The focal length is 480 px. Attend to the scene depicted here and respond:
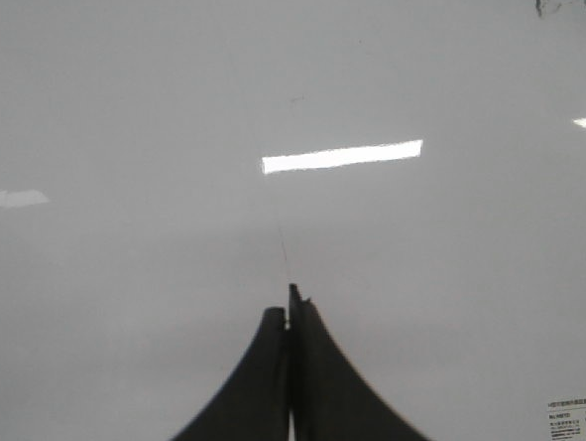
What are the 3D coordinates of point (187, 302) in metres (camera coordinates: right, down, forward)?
(-0.061, 0.048, 0.284)

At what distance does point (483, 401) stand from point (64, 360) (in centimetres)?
24.2

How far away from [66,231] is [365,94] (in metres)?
0.198

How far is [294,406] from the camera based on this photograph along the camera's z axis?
0.093 meters

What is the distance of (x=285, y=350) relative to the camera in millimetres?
92

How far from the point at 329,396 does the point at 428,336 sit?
0.719 ft

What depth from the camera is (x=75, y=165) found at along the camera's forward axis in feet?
0.966

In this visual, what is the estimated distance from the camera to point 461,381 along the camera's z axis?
280 mm

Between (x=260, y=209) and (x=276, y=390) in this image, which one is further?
(x=260, y=209)

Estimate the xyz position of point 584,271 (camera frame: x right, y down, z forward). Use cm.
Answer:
(16.7, 2.9, 28.2)

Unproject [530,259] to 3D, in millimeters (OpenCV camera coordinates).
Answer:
(137, 22, 283)

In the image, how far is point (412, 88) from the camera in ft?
0.958

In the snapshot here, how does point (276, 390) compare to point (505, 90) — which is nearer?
point (276, 390)

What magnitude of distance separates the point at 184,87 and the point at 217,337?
15.0cm

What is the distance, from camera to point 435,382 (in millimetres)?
279

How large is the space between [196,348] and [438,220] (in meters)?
0.158

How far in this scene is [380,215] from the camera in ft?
0.936

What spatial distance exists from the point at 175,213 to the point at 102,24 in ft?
0.417

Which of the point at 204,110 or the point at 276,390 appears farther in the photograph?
the point at 204,110

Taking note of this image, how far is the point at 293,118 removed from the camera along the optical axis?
29.2 cm

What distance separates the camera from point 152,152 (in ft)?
0.962
